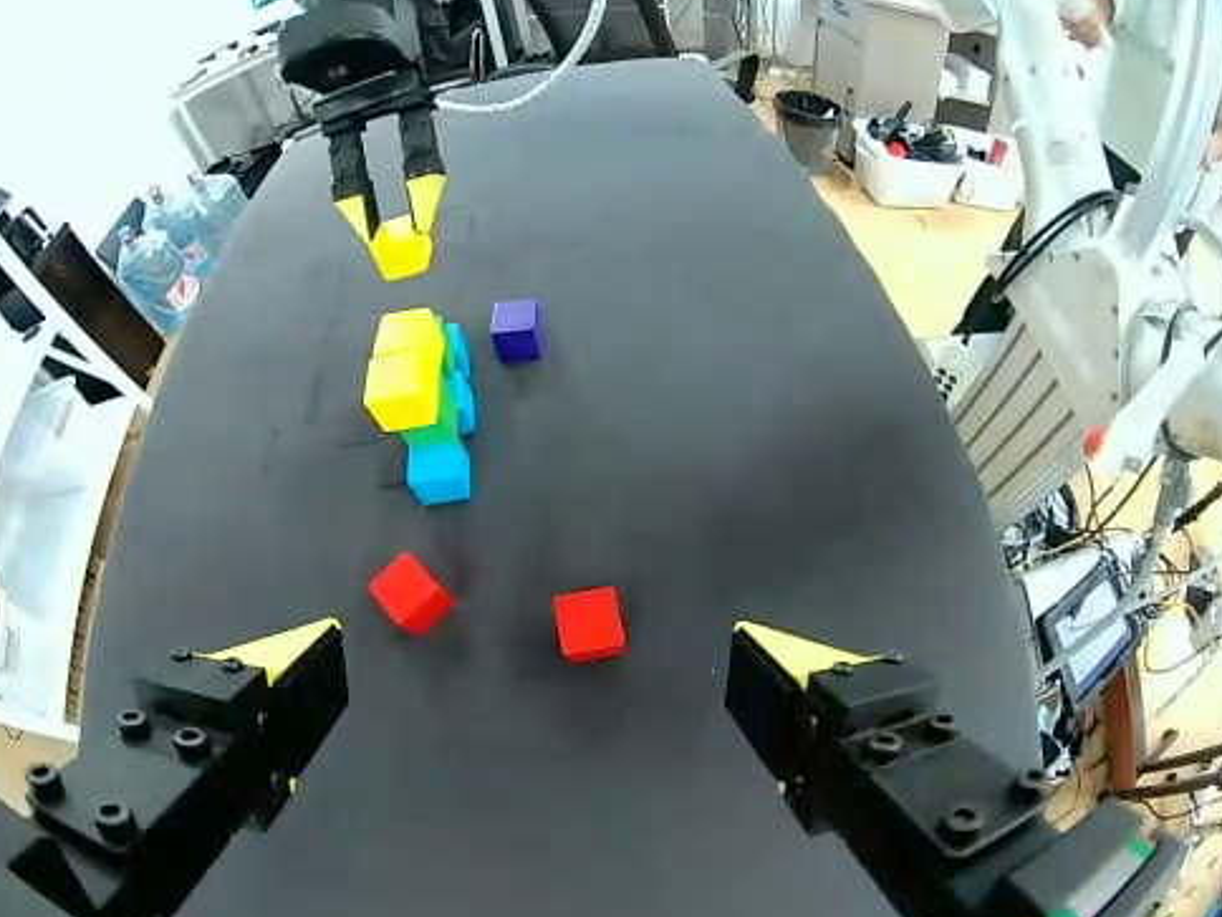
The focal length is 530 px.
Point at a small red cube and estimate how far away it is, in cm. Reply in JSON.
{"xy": [587, 615], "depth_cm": 24.6}
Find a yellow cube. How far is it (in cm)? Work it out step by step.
Location: (400, 380)
Edge pixels: (402, 352), (402, 430)
Size in pixels = 430 - 352 = 78 px
Real size ~ 4.1 cm
Distance = focal length * real size / size in pixels = 530 * 4.1 / 78 = 27.9 cm
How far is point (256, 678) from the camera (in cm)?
7.1
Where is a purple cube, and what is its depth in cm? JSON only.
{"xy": [513, 317], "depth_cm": 35.8}
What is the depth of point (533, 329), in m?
0.349
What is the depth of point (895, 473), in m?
0.277
